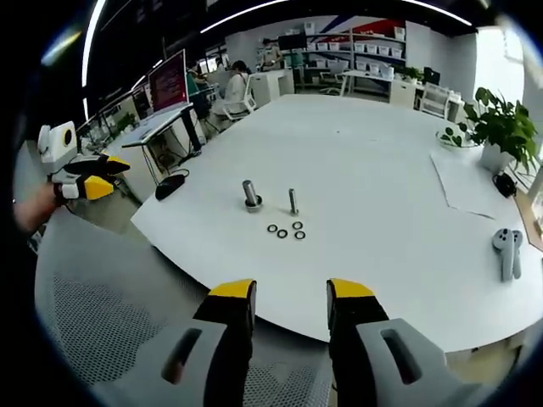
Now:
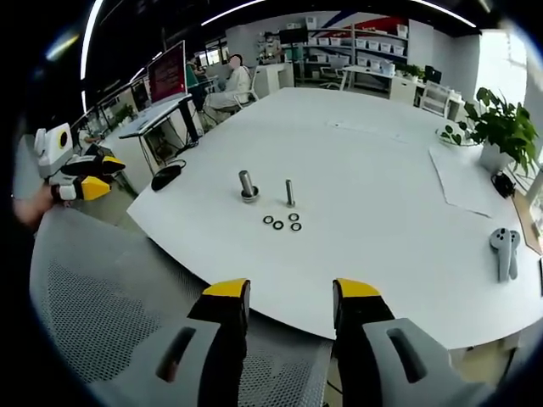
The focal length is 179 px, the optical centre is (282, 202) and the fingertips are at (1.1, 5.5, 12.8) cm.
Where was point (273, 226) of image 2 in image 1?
[277, 234]
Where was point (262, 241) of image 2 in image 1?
[266, 249]
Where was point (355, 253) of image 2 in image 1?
[356, 260]
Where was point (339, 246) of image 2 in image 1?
[342, 253]
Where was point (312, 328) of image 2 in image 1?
[316, 334]
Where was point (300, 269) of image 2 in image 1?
[304, 276]
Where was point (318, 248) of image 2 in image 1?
[321, 256]
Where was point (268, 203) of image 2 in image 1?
[272, 212]
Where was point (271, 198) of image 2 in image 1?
[274, 207]
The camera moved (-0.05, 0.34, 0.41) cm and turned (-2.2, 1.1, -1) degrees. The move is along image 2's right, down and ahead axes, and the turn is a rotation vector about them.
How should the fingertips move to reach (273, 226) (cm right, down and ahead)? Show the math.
Match in image 1: (277, 234)
Lens distortion: small
Without the rotation = (277, 234) rotated by (2.2, -1.1, 1) degrees = (273, 227)
Disparity in y = 227 - 226 = 1 px, too small to triangulate
Estimated depth ≈ 31.6 cm
Right of the camera = (x - centre x) * depth / focal length = (273 - 282) * 31.6 / 179 = -1.6 cm
Down from the camera = (y - centre y) * depth / focal length = (226 - 202) * 31.6 / 179 = 4.2 cm
Offset = (right, down, depth) - fingertips = (-1.6, 4.2, 31.6) - (1.1, 5.5, 12.8) = (-2.7, -1.3, 18.8) cm
Would the fingertips close on that exact spot? no
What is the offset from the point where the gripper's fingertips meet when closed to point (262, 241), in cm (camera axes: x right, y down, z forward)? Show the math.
Match in image 1: (266, 249)
Lens distortion: small
Without the rotation = (266, 249) rotated by (2.2, -1.1, 1) degrees = (262, 241)
Disparity in x = 262 - 262 = 0 px, too small to triangulate
Estimated depth ≈ 29.9 cm
Right of the camera = (x - centre x) * depth / focal length = (262 - 282) * 29.9 / 179 = -3.3 cm
Down from the camera = (y - centre y) * depth / focal length = (241 - 202) * 29.9 / 179 = 6.5 cm
Offset = (right, down, depth) - fingertips = (-3.3, 6.5, 29.9) - (1.1, 5.5, 12.8) = (-4.4, 1.0, 17.1) cm
Would the fingertips close on that exact spot? no
